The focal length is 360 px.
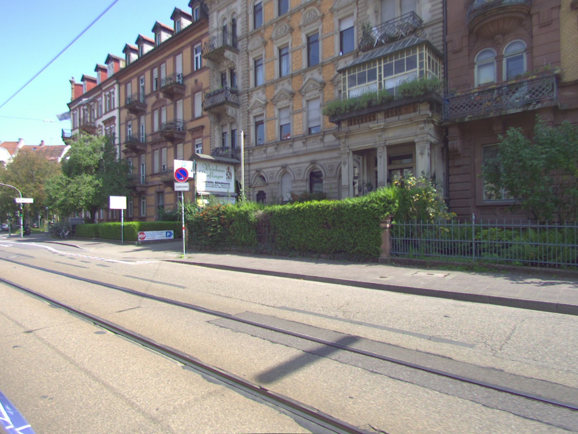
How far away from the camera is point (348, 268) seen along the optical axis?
10419mm

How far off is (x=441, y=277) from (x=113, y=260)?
42.7ft

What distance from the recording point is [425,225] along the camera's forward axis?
33.5ft

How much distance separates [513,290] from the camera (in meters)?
7.17

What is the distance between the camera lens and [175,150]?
2956 cm

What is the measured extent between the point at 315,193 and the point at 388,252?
29.0 feet

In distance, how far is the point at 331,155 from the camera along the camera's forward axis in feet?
63.7

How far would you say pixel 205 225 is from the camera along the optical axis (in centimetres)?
1654

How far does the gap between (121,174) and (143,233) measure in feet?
36.0

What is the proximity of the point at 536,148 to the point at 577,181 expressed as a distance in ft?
8.89

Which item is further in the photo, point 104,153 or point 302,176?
point 104,153

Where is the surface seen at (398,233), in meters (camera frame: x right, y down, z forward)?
(3.32, 0.48, 11.02)

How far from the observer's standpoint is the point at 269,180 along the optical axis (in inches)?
883

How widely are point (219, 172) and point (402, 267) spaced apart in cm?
1171

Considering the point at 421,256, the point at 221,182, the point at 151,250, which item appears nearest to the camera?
the point at 421,256

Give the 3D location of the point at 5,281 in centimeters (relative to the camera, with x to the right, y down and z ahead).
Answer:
(-811, 178, 1012)

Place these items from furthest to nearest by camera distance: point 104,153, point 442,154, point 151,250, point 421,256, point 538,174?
point 104,153, point 151,250, point 442,154, point 421,256, point 538,174

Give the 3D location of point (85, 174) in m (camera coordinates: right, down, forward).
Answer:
(-17.42, -3.54, 30.43)

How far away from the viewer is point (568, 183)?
10076mm

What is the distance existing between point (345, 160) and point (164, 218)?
1594 cm

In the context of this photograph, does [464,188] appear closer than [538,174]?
No

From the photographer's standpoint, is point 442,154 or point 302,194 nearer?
point 442,154

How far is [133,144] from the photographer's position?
32326 millimetres
